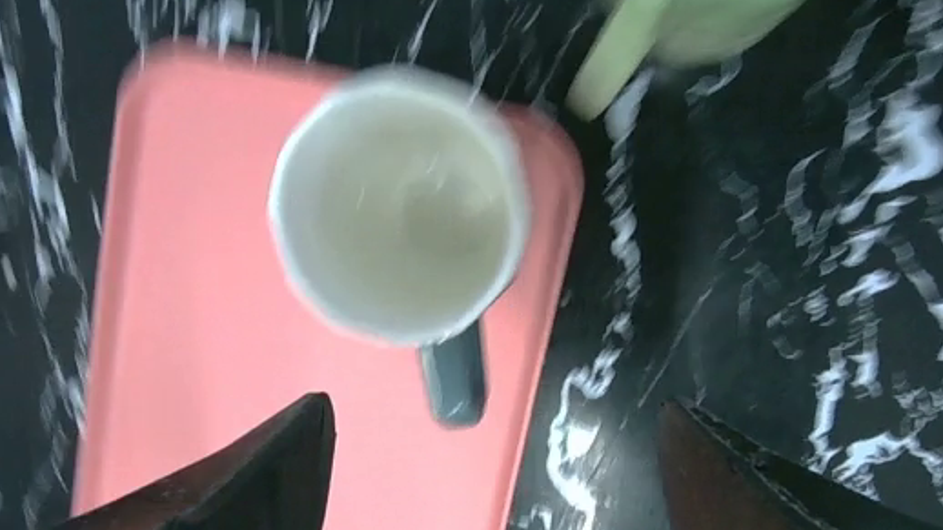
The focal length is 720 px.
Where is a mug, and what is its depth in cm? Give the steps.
Location: (399, 206)
Edge pixels: (269, 205), (516, 268)
Size in pixels = sqrt((516 - 269)^2 + (268 - 205)^2) = 255 px
Physical size: about 8.1 cm
Distance from the camera = focal length * physical size / size in pixels = 720 * 8.1 / 255 = 22.9 cm
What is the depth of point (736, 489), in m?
0.099
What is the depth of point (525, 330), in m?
0.338
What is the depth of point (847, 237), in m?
0.319
